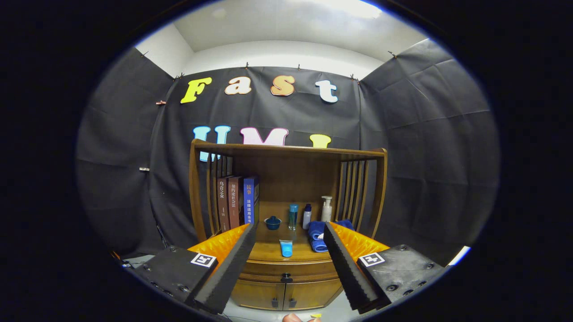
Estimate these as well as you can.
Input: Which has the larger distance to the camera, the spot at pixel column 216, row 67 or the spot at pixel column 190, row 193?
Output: The spot at pixel column 216, row 67.
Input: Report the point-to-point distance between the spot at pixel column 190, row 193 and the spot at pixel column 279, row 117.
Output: 34.2 inches.
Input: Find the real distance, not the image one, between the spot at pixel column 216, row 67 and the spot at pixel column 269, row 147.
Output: 57.8 inches.
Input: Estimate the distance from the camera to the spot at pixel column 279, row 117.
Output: 40.0 inches.
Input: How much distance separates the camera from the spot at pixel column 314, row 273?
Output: 13.8 inches.
